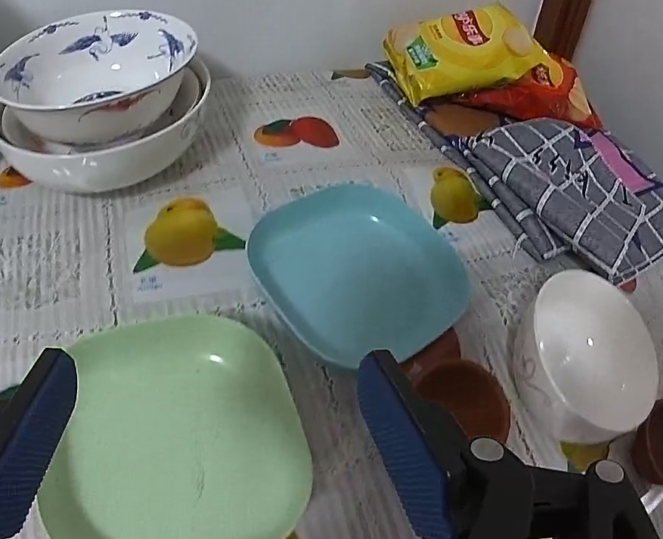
[INFO] the point at (184, 363) depth from viewpoint (meters): 0.259
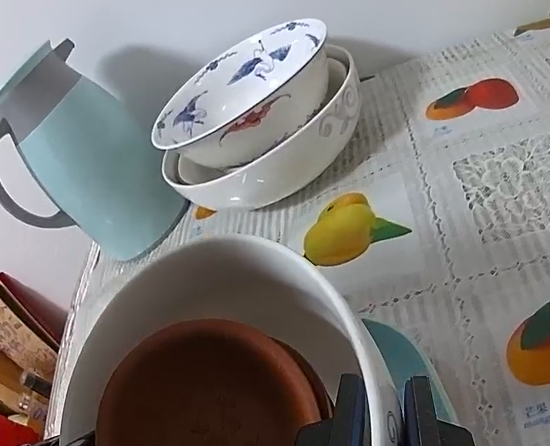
[INFO] the point at (67, 121) depth from viewpoint (meters): 0.379
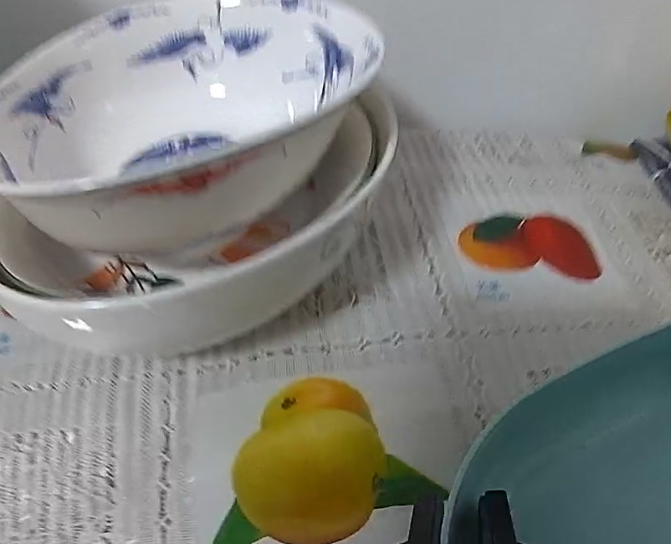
[INFO] the point at (504, 73) depth from viewpoint (meters): 0.331
